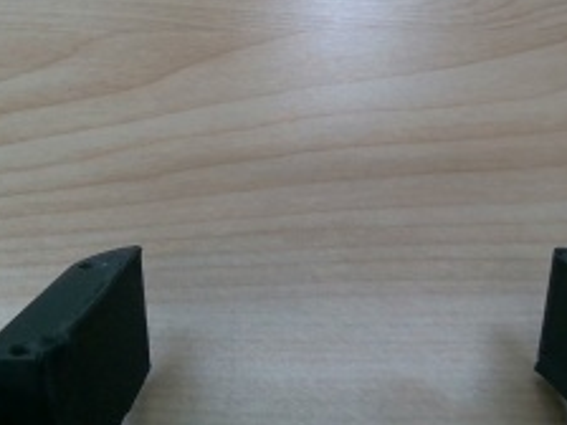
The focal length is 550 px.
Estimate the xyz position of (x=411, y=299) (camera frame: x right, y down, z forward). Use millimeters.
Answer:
(27, 19, 115)

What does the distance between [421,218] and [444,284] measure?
0.02m

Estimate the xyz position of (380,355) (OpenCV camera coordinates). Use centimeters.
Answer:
(2.0, 2.9, 10.8)

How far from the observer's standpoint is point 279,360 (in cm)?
10.8

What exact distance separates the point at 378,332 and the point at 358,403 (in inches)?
0.60

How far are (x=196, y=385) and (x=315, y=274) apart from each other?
0.111 feet

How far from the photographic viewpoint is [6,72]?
158 mm

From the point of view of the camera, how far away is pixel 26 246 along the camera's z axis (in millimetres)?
125

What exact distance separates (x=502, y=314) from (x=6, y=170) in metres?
0.12

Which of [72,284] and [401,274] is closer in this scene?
[72,284]

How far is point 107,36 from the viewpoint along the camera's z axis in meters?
0.16

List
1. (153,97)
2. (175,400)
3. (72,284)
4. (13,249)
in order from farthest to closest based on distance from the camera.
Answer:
(153,97) → (13,249) → (175,400) → (72,284)

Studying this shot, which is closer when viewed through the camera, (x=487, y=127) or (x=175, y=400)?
(x=175, y=400)

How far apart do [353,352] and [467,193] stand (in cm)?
4.8

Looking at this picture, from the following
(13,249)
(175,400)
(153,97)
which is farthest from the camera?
(153,97)

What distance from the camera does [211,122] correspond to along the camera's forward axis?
14.4 centimetres

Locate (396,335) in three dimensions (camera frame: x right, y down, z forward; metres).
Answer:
(0.023, 0.025, 0.111)

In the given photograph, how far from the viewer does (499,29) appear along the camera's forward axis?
16.1 centimetres

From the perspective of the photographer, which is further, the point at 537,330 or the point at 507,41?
the point at 507,41

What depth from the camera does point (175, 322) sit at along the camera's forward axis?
0.11 metres

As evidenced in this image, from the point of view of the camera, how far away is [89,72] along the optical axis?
0.513 ft

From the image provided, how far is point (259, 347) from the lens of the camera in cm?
11.0

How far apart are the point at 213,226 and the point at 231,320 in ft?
0.08
